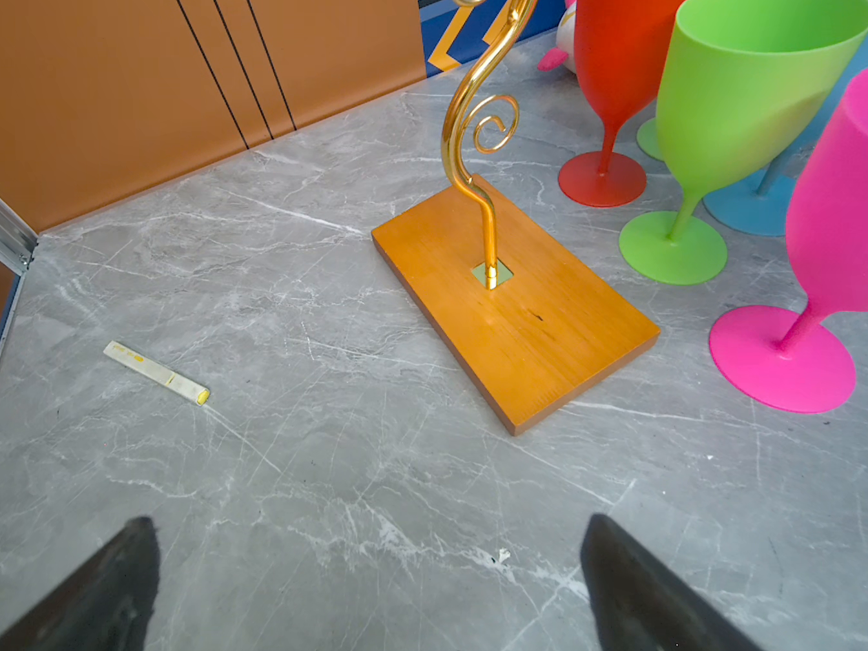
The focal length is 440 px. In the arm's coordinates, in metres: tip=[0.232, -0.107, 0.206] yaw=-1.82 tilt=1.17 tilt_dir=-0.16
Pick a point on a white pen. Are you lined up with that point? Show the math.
White pen: pixel (156, 375)
Spot straight below the gripper: (439, 627)
Gap right in the picture: about -0.229 m
Gap up in the picture: about 0.175 m
Picture right, in the arm's axes = (cos(yaw), sin(yaw)) = (cos(-1.82), sin(-1.82)) = (-0.247, -0.969)
Picture up, in the arm's axes = (-sin(yaw), cos(yaw)) = (0.969, -0.247)
Move = gap right * picture right + gap up * picture up = -0.229 * (-0.247, -0.969) + 0.175 * (0.969, -0.247) = (0.226, 0.179) m
New position = tip + move = (0.232, -0.107) + (0.226, 0.179) = (0.458, 0.072) m
Distance to move = sqrt(0.226^2 + 0.179^2) = 0.288 m
Lined up (within 0.02 m)? 0.288 >= 0.02, so no
